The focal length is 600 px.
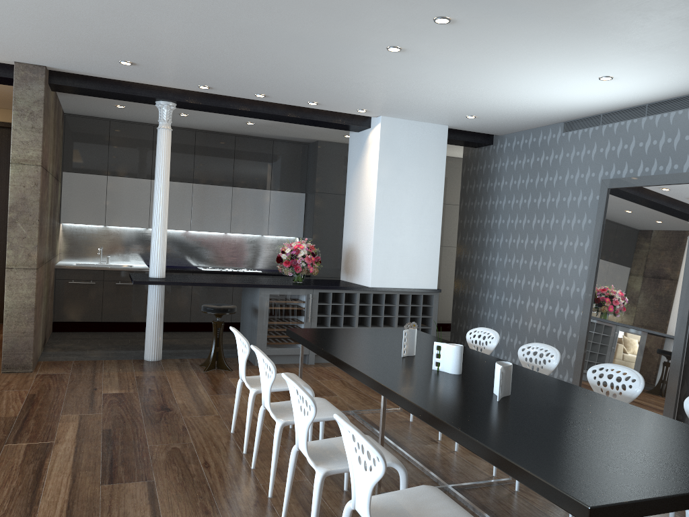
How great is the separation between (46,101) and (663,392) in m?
6.48

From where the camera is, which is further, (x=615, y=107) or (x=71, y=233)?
(x=71, y=233)

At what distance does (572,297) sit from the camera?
6.60 metres

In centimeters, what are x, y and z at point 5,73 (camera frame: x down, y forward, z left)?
(-184, 592, 336)

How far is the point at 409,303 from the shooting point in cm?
750

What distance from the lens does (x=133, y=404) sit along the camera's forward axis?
504 cm

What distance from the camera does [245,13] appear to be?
4055 millimetres

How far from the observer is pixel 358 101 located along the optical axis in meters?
6.48

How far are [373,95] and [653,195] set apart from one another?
9.45 feet

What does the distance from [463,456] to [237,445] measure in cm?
162

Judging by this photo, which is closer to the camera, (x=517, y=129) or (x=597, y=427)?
(x=597, y=427)

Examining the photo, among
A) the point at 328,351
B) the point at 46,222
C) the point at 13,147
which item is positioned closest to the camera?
the point at 328,351

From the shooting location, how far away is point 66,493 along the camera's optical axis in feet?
11.0

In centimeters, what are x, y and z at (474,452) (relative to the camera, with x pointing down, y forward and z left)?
(80, 245, -53)

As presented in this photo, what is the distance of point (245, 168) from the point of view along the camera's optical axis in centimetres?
925

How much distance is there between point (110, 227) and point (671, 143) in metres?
7.39

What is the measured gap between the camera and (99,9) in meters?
4.15

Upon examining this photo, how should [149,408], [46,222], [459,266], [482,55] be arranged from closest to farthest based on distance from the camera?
[482,55], [149,408], [46,222], [459,266]

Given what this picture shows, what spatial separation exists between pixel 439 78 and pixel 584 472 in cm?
399

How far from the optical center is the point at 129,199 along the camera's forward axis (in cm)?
866

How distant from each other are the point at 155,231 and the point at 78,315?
2.35m

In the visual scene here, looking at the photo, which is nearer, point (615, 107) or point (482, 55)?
point (482, 55)

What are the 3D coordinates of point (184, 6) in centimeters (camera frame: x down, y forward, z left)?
(-168, 399, 107)
